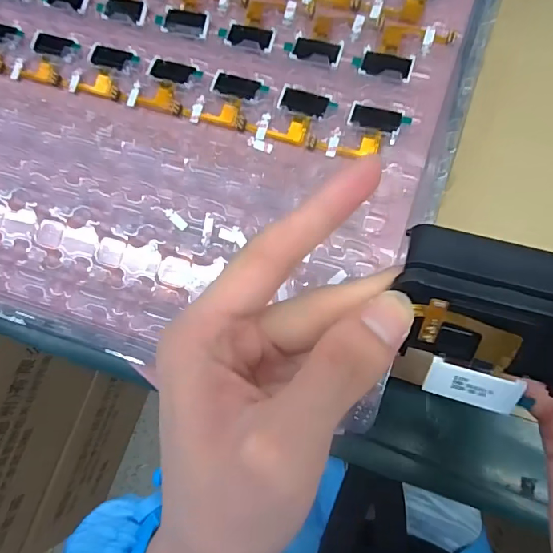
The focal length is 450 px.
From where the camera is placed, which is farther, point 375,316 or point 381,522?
point 381,522

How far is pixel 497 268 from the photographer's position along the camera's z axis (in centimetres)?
14.2

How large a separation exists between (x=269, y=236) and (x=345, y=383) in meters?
0.05

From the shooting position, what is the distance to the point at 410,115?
277 mm

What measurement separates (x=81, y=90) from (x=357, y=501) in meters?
0.42

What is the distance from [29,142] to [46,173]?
0.089 ft

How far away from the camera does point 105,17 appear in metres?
0.33

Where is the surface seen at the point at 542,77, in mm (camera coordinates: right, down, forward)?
(189, -139, 323)

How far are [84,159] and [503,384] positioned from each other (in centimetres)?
28.7

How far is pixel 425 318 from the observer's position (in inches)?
5.82

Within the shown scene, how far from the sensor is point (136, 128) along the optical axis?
310 millimetres

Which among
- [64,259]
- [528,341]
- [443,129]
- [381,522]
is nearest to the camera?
[528,341]

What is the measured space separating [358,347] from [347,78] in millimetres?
214

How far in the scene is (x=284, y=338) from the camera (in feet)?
0.52

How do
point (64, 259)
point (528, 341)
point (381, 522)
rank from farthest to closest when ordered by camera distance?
point (381, 522) → point (64, 259) → point (528, 341)

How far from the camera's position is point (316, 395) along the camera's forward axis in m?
0.13

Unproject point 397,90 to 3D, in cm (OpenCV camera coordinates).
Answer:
(7.5, -11.2, 28.2)

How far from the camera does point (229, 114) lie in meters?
0.30

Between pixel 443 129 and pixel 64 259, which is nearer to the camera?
pixel 443 129

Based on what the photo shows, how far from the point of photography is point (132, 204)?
29.9 cm

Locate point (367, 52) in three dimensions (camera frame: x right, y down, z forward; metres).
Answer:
(0.058, -0.138, 0.292)

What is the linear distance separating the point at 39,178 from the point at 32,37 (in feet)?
0.34
